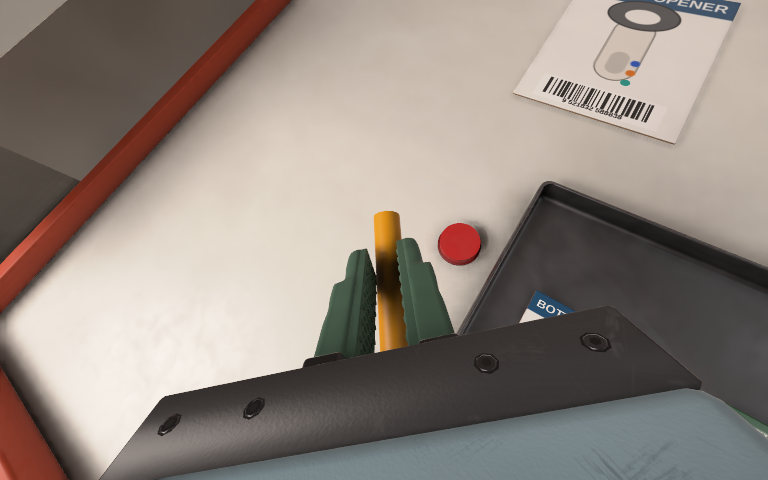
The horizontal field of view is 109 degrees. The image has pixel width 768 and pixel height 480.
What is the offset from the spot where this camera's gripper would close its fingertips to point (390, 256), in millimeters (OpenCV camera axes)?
(2, -2, -1)

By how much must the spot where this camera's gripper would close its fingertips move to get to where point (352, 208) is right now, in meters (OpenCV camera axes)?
(-0.049, -0.058, 0.262)

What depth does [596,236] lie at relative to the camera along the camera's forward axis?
1.106 ft

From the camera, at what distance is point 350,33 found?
54.4 centimetres

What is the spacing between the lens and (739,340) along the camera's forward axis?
0.28m

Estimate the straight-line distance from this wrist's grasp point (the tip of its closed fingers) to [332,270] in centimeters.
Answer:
24.8

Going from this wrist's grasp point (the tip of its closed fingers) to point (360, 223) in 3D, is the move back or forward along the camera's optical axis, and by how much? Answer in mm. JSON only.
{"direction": "forward", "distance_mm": 251}

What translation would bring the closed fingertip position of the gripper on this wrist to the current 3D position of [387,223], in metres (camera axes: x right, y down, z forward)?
(0.001, -0.020, 0.005)

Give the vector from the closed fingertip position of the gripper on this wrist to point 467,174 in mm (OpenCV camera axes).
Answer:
(120, -106, 247)

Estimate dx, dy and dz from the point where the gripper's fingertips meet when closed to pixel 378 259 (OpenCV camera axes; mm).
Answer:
(-4, 0, 1)

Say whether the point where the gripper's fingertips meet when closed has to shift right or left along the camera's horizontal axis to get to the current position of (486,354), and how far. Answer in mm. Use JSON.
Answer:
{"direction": "right", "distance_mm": 20}

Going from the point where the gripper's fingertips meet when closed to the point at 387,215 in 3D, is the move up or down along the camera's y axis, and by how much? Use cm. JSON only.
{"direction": "up", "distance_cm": 2.5}

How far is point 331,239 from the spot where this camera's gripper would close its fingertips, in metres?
0.26

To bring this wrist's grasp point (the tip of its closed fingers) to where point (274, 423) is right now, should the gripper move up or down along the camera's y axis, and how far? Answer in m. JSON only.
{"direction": "down", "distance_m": 0.026}

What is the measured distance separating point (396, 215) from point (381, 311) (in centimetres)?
5.6

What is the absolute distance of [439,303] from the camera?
0.305 feet

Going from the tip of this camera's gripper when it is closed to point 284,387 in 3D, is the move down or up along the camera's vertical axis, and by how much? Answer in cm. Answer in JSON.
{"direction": "down", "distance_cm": 2.3}

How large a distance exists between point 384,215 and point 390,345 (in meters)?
0.07

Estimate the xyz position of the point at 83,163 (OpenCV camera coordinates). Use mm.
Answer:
(-984, -250, 898)
